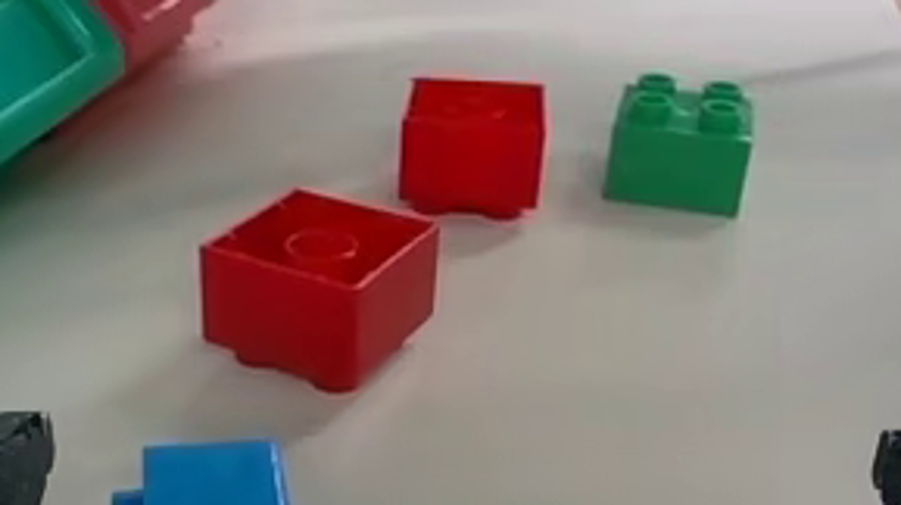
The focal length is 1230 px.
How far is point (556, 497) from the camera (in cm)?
19.6
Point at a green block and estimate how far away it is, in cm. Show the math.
Location: (681, 144)
Endpoints: (611, 134), (750, 153)
Size in pixels = √((750 - 611)² + (153 - 134)²) = 140 px
Real size ≈ 3.2 cm
Depth = focal length × real size / size in pixels = 1230 × 3.2 / 140 = 28.1 cm
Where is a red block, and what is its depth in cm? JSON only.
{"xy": [322, 285], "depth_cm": 20.8}
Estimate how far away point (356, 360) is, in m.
0.21
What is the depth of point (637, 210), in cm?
29.5
